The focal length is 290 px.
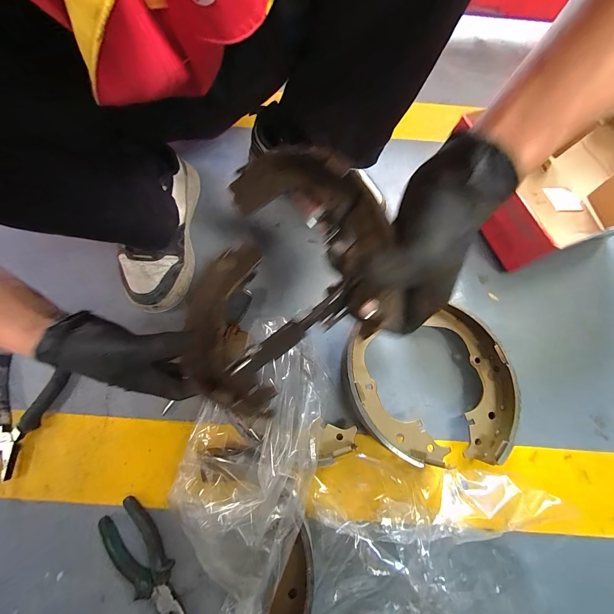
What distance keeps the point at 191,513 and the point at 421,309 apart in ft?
1.100

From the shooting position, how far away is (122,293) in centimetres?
49.6

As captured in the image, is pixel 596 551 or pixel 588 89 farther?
pixel 596 551

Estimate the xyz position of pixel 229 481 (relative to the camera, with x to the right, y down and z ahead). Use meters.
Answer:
(-0.093, 0.208, 0.342)

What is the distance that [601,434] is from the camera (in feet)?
1.415

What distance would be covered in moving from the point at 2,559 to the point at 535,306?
0.860 meters

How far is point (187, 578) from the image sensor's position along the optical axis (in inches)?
13.88

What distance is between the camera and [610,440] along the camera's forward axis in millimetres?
429

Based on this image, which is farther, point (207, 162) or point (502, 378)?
point (207, 162)

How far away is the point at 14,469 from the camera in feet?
1.264

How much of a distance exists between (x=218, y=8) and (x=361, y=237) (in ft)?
0.562

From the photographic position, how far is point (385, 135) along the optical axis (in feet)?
1.062

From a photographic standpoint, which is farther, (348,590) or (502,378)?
(502,378)

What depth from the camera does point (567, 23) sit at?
0.538 ft

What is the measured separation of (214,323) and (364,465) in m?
0.281

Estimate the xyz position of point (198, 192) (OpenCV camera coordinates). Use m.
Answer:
(-0.196, -0.206, 0.516)

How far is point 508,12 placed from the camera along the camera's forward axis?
64.2 cm

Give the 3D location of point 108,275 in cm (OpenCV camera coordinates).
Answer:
(-34.2, -5.5, 49.3)

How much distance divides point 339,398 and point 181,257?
1.069 ft

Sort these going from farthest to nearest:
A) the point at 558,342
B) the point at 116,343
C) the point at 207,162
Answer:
the point at 207,162, the point at 558,342, the point at 116,343

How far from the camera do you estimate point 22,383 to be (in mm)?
423

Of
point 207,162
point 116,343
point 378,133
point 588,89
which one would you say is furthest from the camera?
point 207,162

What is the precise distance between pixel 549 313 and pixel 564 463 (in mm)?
230
